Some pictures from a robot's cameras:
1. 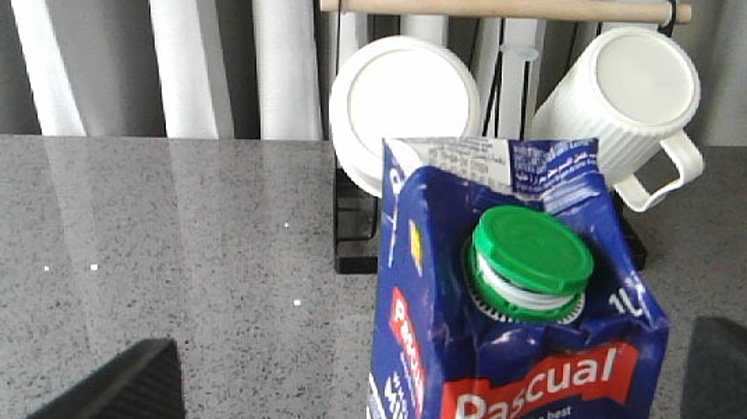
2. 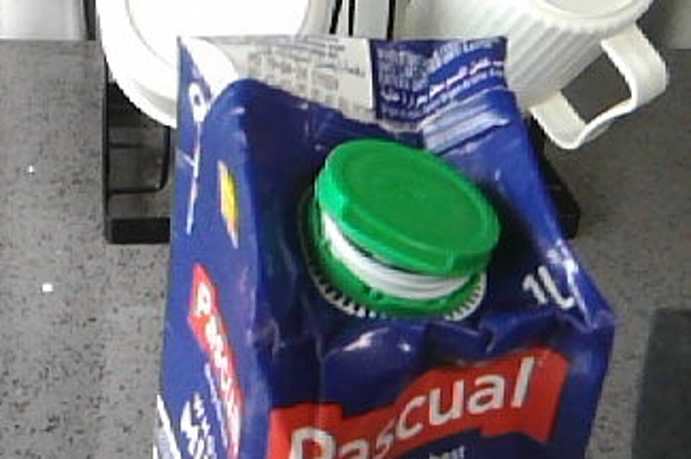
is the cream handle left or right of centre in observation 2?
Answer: right
